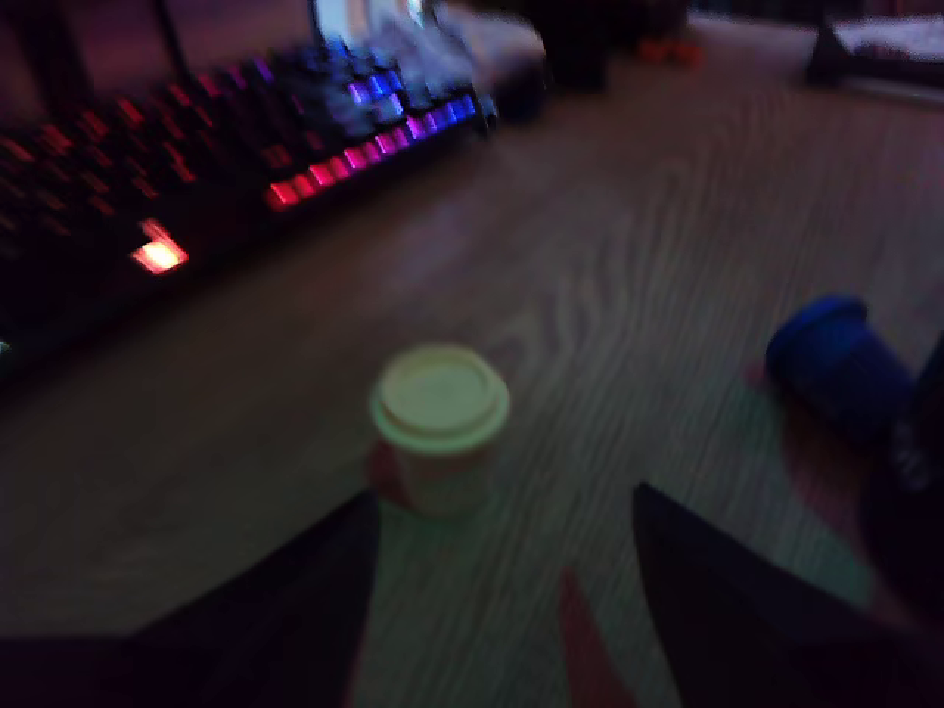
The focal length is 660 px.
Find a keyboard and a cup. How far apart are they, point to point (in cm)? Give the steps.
Keyboard: at (129, 195), depth ≈ 28.1 cm
Cup: at (440, 404), depth ≈ 17.8 cm
Gap in the image plane ≈ 15.8 cm
Depth gap = 28.1 - 17.8 = 10.3 cm
Distance = sqrt(gap in the image plane^2 + depth gap^2) = sqrt(15.8^2 + 10.3^2) = 18.9 cm
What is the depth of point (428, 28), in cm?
45.5
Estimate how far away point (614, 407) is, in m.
0.227
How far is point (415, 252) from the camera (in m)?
0.311
